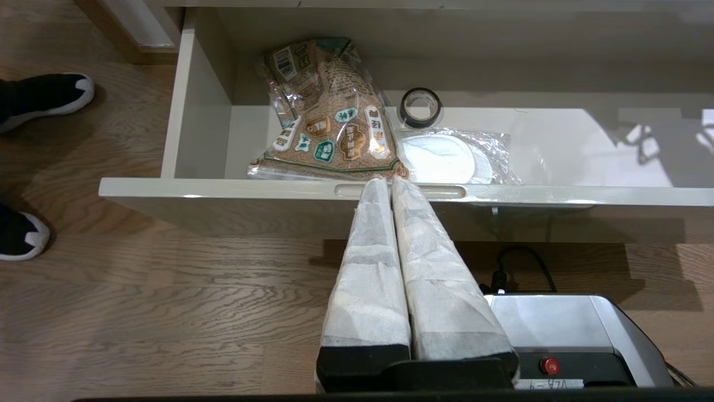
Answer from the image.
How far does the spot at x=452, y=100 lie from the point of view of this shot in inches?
roughly 23.8 in
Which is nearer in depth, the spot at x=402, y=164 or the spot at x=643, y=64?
the spot at x=402, y=164
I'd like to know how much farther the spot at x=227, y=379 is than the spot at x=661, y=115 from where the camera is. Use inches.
roughly 9.7 in
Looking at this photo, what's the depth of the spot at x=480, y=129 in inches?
roughly 23.3 in
